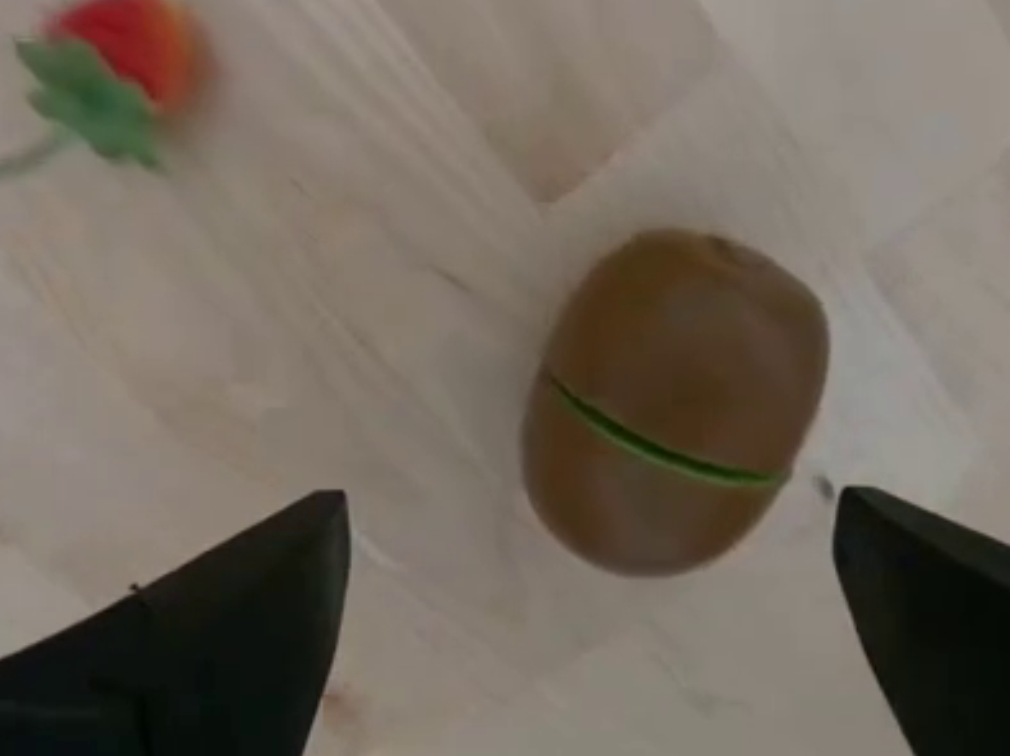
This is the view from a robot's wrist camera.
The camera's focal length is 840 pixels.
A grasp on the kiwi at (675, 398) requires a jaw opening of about 5 cm.
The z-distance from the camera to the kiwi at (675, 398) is 16 cm.
